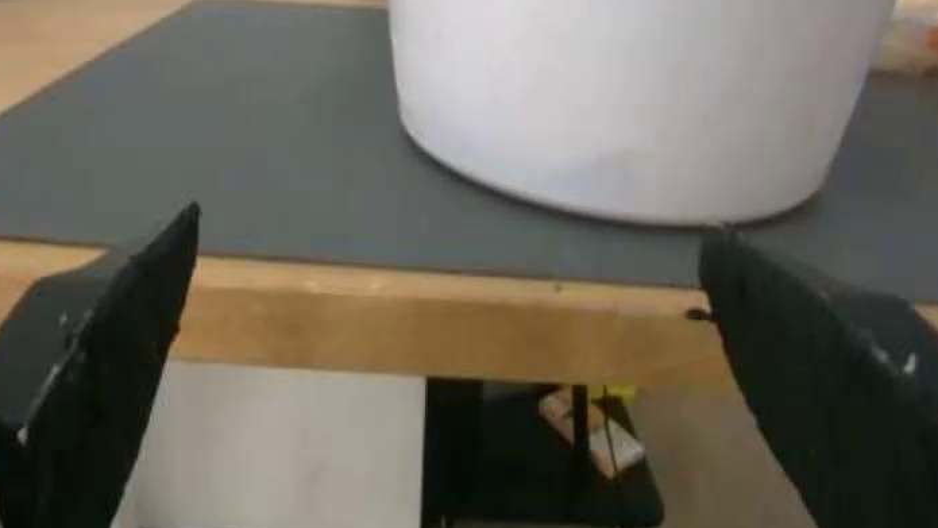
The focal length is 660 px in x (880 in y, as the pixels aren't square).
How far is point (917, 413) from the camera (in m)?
0.075
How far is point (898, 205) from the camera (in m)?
0.266
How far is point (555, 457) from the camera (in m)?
1.284
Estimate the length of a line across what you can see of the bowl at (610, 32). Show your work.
Real span ≈ 17.9 cm
Edge pixels: (389, 22), (880, 45)
Span in pixels = √((880 - 389)² + (45 - 22)²) = 492 px
